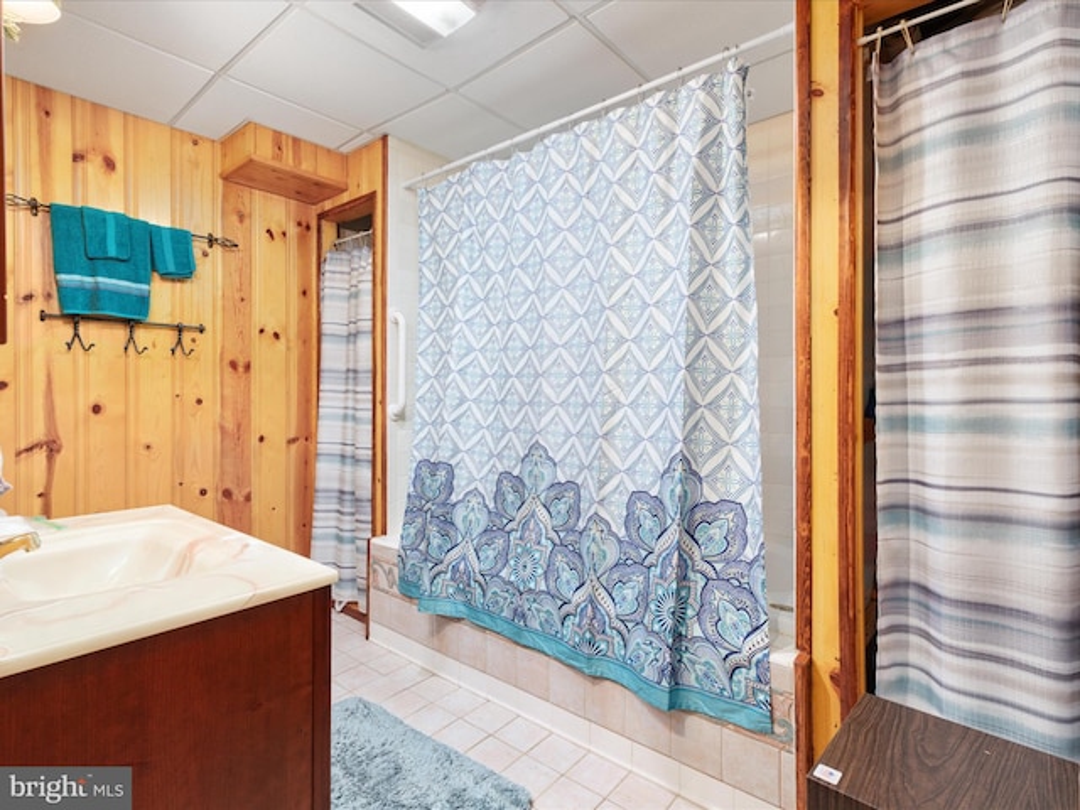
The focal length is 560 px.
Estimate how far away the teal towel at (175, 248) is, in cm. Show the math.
Edges: (172, 227), (172, 279)
True span ≈ 22.3 cm
Span in pixels = 279 - 227 = 52 px
Depth = focal length · true span / span in pixels = 560 · 22.3 / 52 = 240.2 cm
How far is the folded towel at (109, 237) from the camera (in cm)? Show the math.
Edges: (105, 210), (105, 260)
True span ≈ 19.7 cm
Span in pixels = 260 - 210 = 50 px
Depth = focal length · true span / span in pixels = 560 · 19.7 / 50 = 220.6 cm
